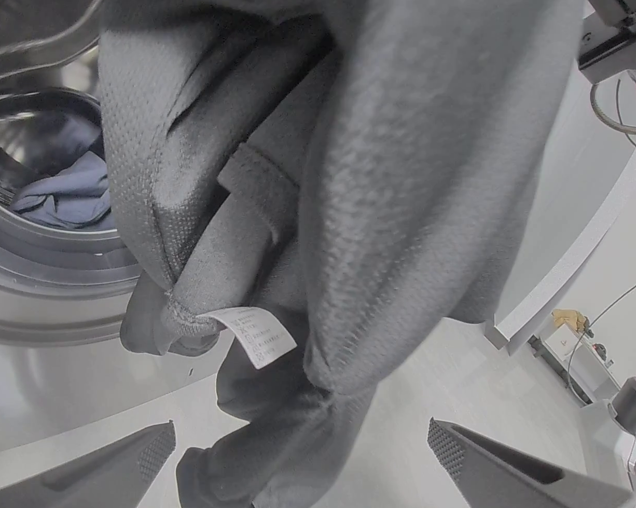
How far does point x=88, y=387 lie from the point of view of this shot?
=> ~9.7 inches.
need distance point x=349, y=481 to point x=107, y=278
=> ~22.5 inches.
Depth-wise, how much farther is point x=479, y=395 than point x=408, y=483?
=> ~18.8 inches.
